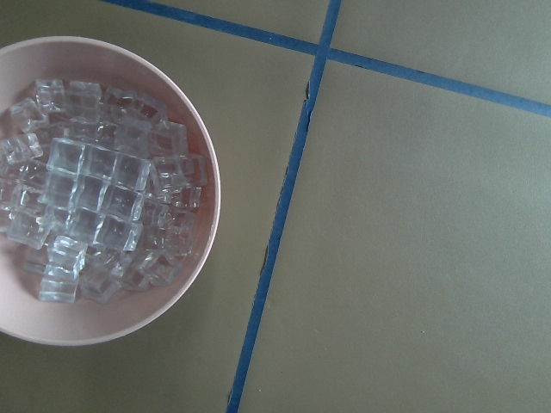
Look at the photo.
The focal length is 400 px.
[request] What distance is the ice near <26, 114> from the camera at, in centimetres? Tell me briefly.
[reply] The depth of the ice near <26, 114> is 30.0 cm.
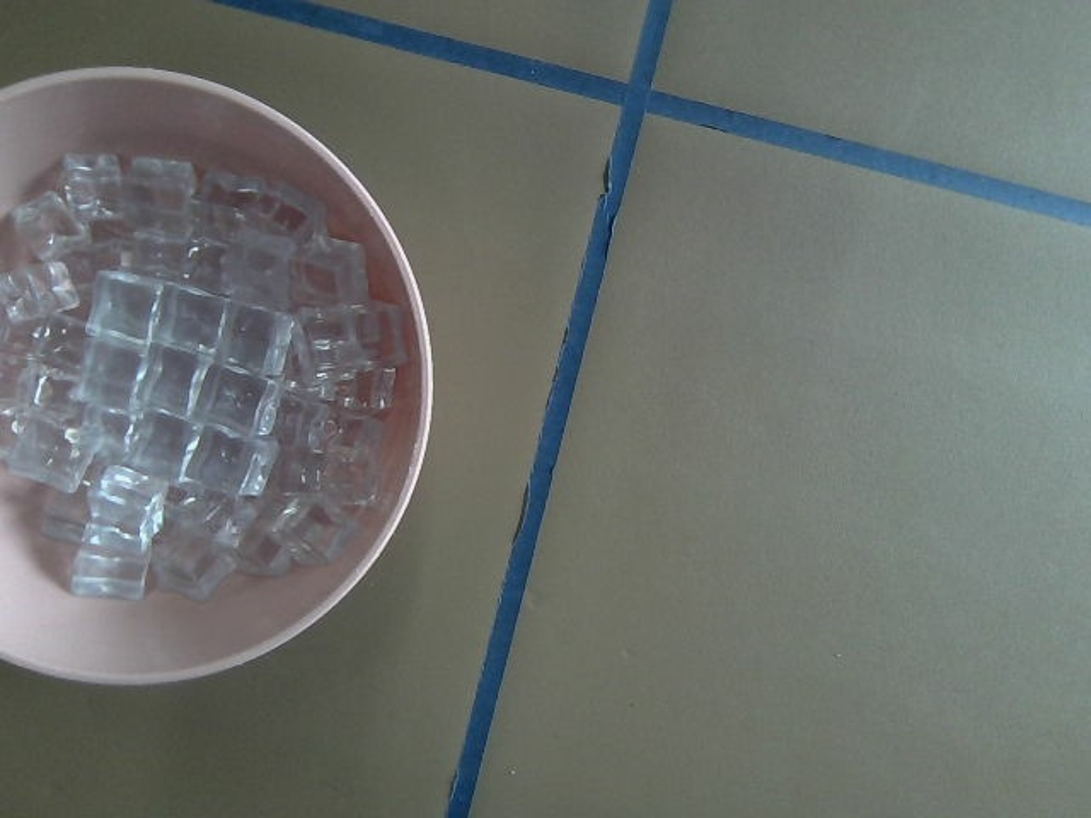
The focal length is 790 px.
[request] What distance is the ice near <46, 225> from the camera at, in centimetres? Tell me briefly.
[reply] The depth of the ice near <46, 225> is 29.8 cm.
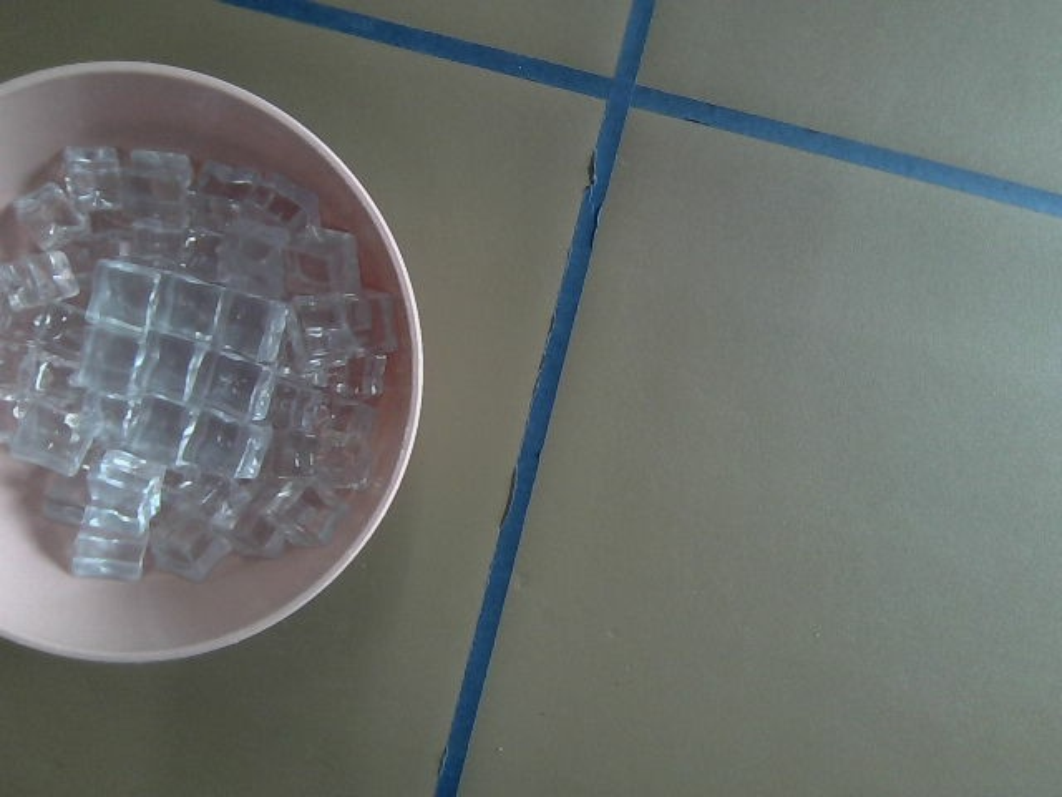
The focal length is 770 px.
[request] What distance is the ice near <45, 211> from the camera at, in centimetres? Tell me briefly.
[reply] The depth of the ice near <45, 211> is 29.7 cm.
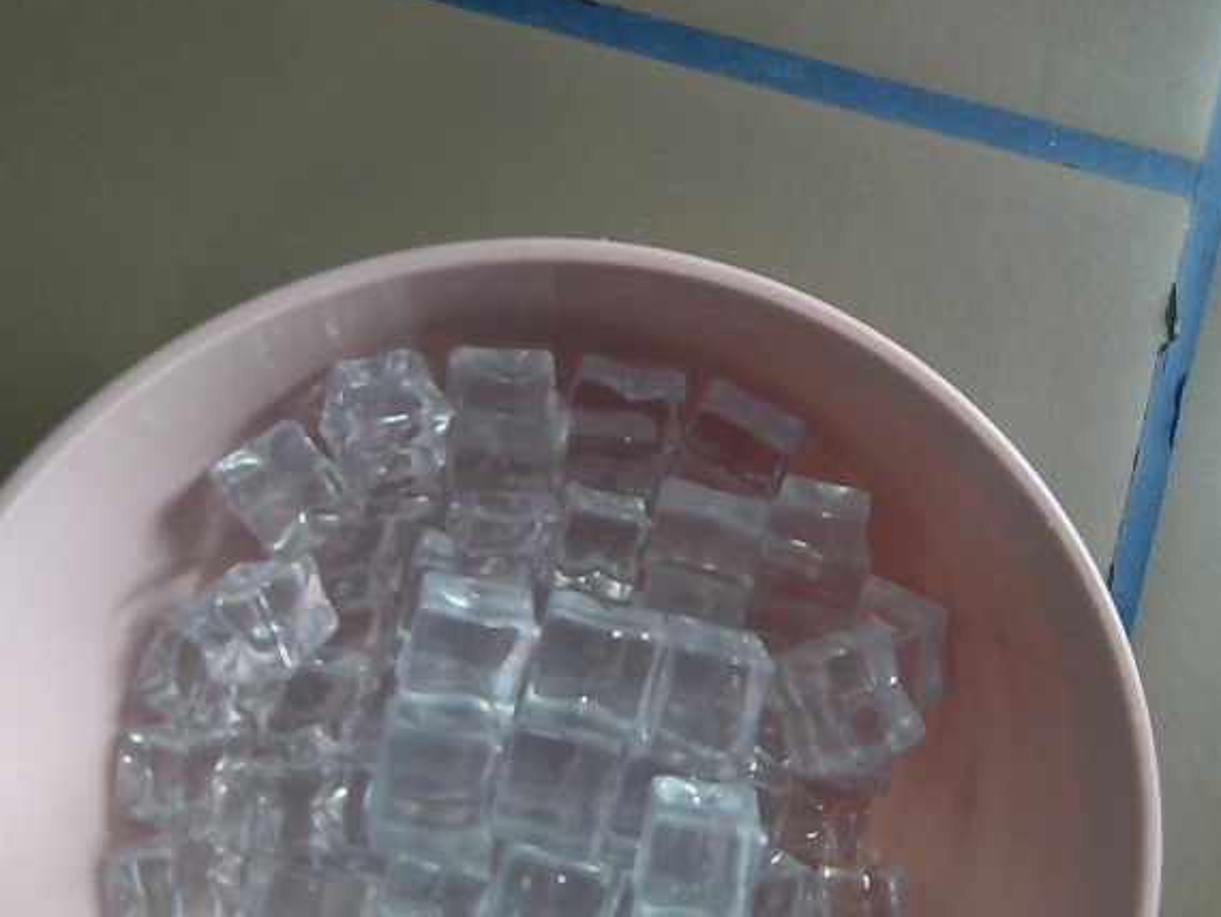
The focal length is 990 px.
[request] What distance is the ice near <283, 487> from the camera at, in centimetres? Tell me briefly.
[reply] The depth of the ice near <283, 487> is 19.0 cm.
